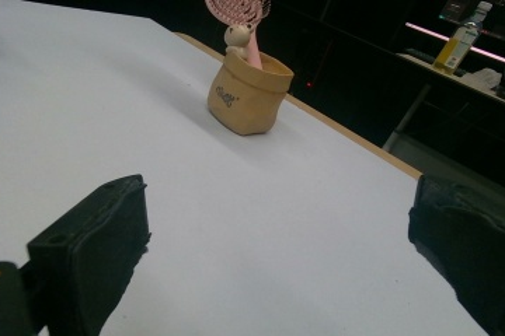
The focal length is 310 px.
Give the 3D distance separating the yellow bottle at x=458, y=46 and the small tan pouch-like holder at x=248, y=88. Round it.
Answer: 114 cm.
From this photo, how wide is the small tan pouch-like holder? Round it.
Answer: 8 cm.
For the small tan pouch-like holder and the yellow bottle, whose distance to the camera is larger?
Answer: The yellow bottle.
